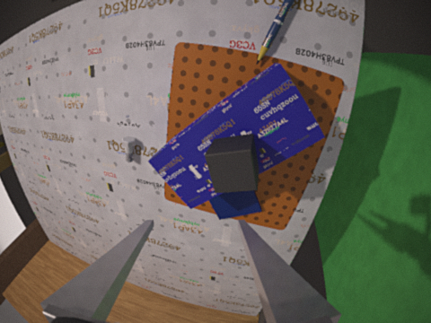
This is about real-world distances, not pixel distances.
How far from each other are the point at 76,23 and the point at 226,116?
14.62 inches

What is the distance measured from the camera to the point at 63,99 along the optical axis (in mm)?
373

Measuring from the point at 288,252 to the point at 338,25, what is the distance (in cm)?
46.2

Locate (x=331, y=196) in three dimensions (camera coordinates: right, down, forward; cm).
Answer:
(62.4, 18.9, 98.0)

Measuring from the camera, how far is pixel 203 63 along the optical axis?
28.8cm

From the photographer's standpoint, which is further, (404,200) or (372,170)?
(372,170)

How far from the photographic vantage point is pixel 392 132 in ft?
1.69

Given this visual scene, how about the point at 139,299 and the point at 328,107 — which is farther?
the point at 139,299

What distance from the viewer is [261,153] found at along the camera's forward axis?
9.63 inches

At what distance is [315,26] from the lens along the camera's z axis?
0.741 feet

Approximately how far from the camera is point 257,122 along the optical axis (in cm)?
22.8

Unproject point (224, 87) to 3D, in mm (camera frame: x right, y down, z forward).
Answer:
(15, -112, 299)

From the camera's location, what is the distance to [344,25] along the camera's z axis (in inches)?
8.36

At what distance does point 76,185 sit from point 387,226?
0.94m

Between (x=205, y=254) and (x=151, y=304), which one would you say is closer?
(x=205, y=254)

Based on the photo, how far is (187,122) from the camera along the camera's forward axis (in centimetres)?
33.9

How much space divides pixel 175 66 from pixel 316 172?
29.3cm

